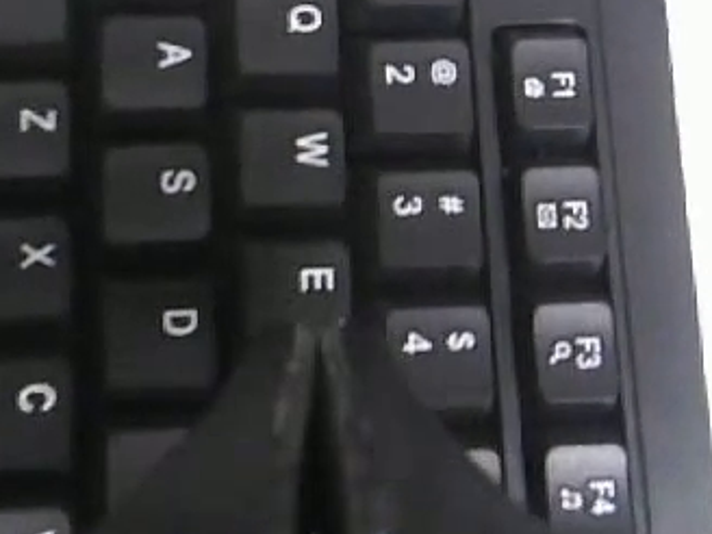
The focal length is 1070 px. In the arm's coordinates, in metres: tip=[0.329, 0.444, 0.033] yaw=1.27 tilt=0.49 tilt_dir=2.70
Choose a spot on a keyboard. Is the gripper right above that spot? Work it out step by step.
Keyboard: pixel (103, 70)
Where the gripper would land: (295, 431)
Gap right in the picture ~ -0.027 m
Gap up in the picture ~ 0.048 m
Picture right, in the arm's axes = (cos(yaw), sin(yaw)) = (cos(1.27), sin(1.27)) = (0.296, 0.955)
Picture up, in the arm's axes = (-sin(yaw), cos(yaw)) = (-0.955, 0.296)
Move = gap right * picture right + gap up * picture up = -0.027 * (0.296, 0.955) + 0.048 * (-0.955, 0.296) = (-0.054, -0.012) m
New position = tip + move = (0.329, 0.444) + (-0.054, -0.012) = (0.275, 0.432) m
Distance to move = sqrt((-0.054)**2 + (-0.012)**2) = 0.055 m
Lined up (within 0.02 m)? 0.055 >= 0.02, so no
